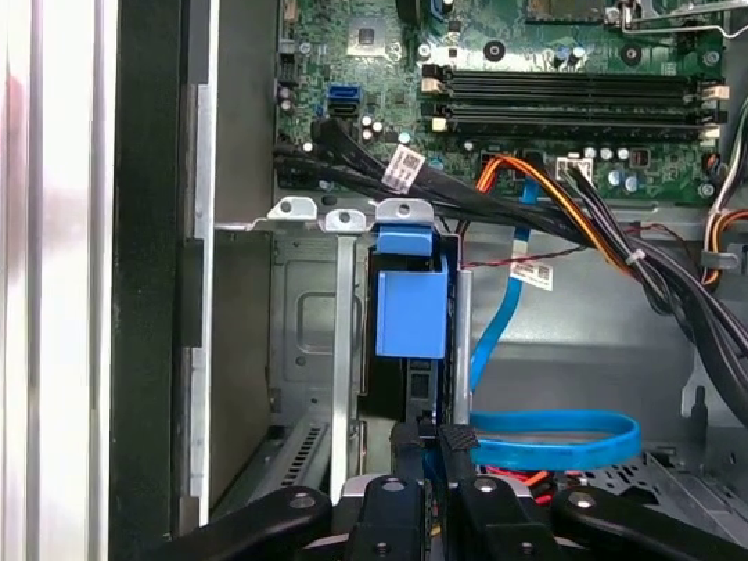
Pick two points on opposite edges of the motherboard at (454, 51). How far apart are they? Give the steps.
True size ≈ 24.5 cm
Endpoints: (279, 51), (722, 51)
Apparent size = 722 - 279 = 443 px
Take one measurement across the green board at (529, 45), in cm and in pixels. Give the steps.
True size ≈ 24.3 cm
Endpoints: (282, 35), (722, 53)
Apparent size = √((722 - 282)² + (53 - 35)²) = 440 px
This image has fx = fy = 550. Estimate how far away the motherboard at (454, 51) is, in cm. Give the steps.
Depth = focal length × true size / apparent size = 550 × 24.5 / 443 = 30.4 cm
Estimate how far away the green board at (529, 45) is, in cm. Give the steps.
Depth = focal length × true size / apparent size = 550 × 24.3 / 440 = 30.4 cm
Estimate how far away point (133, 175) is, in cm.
15.4
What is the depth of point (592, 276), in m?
0.323
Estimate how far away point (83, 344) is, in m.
0.338
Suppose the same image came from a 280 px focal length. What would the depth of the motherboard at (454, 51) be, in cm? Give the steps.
Depth = focal length × true size / apparent size = 280 × 24.5 / 443 = 15.5 cm
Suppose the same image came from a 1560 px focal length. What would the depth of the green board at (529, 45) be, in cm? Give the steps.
Depth = focal length × true size / apparent size = 1560 × 24.3 / 440 = 86.2 cm
